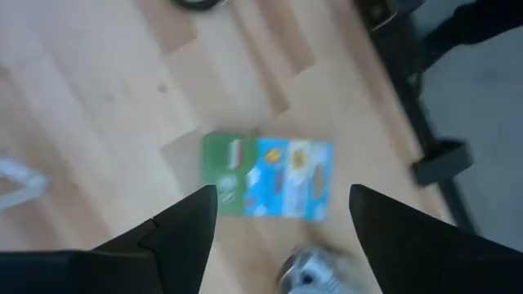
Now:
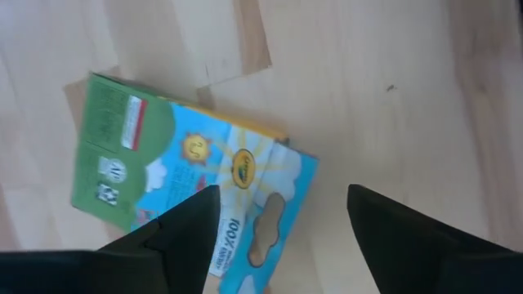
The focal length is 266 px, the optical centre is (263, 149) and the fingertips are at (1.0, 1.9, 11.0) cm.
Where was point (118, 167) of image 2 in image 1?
[229, 181]
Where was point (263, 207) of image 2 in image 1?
[314, 171]
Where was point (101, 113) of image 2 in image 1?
[215, 154]
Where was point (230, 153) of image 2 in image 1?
[291, 152]
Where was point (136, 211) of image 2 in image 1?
[246, 200]
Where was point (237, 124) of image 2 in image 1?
[289, 138]
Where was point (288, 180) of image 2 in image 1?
[323, 155]
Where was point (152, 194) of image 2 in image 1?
[254, 187]
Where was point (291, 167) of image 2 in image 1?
[323, 150]
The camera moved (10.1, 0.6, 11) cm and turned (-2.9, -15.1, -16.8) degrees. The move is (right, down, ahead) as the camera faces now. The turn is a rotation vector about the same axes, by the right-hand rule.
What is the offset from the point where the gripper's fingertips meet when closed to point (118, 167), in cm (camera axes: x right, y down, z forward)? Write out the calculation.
In image 1: (229, 181)
Lens distortion: small
Corrected for the turn = (229, 181) rotated by (2.9, 15.1, 16.8) degrees = (293, 167)
Shift in x = 293 - 118 = 175 px
Pixels from centre = 293 - 263 = 30 px
Depth = (focal length * move right - pixels from centre * move ahead) / shift = (266 * 10.1 - 30 * 11) / 175 = (2686.6 - 330) / 175 = 2356.6 / 175 = 13.5 cm
Right of the camera = (x - centre x) * depth / focal length = (118 - 263) * 13.5 / 266 = -7.4 cm
Down from the camera = (y - centre y) * depth / focal length = (167 - 149) * 13.5 / 266 = 0.9 cm
Offset = (right, down, depth) - fingertips = (-7.4, 0.9, 13.5) - (1.0, 1.9, 11.0) = (-8.4, -1.0, 2.5) cm
Between the fingers? no
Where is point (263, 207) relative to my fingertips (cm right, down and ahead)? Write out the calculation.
In image 1: (314, 171)
Lens distortion: small
Corrected for the turn = (314, 171) rotated by (2.9, 15.1, 16.8) degrees = (383, 185)
Shift in x = 383 - 263 = 120 px
Pixels from centre = 383 - 263 = 120 px
Depth = (focal length * move right - pixels from centre * move ahead) / shift = (266 * 10.1 - 120 * 11) / 120 = (2686.6 - 1320) / 120 = 1366.6 / 120 = 11.4 cm
Right of the camera = (x - centre x) * depth / focal length = (263 - 263) * 11.4 / 266 = 0.0 cm
Down from the camera = (y - centre y) * depth / focal length = (207 - 149) * 11.4 / 266 = 2.5 cm
Offset = (right, down, depth) - fingertips = (0.0, 2.5, 11.4) - (1.0, 1.9, 11.0) = (-1.0, 0.6, 0.4) cm
Between the fingers? yes
